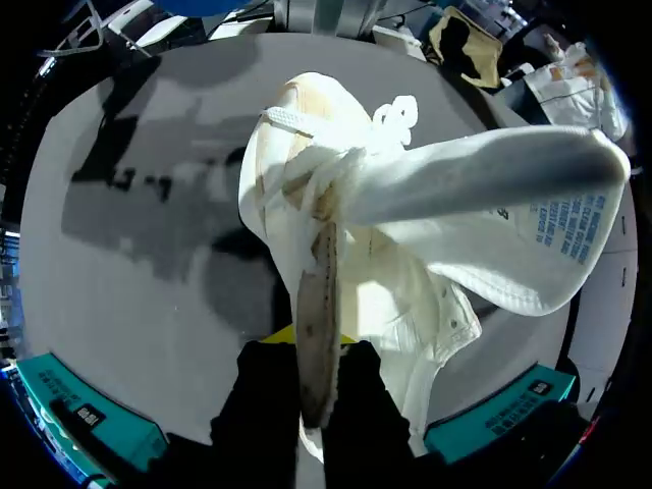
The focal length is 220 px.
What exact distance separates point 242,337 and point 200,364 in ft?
0.210

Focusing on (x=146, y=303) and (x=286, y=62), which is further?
(x=286, y=62)

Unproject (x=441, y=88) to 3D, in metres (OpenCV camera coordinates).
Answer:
(0.204, -0.259, 0.244)

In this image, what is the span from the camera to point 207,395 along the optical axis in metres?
0.173

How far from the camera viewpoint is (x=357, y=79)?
8.78 inches

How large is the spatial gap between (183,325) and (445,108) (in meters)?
0.446

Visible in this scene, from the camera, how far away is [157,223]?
182mm

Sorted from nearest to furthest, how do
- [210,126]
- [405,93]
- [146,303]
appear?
[146,303] → [210,126] → [405,93]

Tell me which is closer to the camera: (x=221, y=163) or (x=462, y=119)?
(x=221, y=163)

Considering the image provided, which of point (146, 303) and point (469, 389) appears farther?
point (469, 389)

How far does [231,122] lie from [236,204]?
9.9cm

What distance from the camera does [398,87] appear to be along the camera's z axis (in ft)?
0.757

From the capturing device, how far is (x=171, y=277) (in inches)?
7.10

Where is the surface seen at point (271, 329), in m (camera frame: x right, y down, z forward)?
(-0.045, 0.081, 0.189)

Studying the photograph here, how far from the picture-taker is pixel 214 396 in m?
0.174

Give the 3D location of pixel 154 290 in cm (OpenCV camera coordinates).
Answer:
(-17.5, 5.0, 17.6)

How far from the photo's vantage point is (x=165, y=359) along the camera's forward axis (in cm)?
17.0

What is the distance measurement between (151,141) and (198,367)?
272 mm

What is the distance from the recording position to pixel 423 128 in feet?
0.749

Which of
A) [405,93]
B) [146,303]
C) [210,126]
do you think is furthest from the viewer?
[405,93]

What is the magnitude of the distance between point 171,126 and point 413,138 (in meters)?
0.299

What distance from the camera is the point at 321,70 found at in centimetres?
21.8

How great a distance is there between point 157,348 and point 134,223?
0.144m
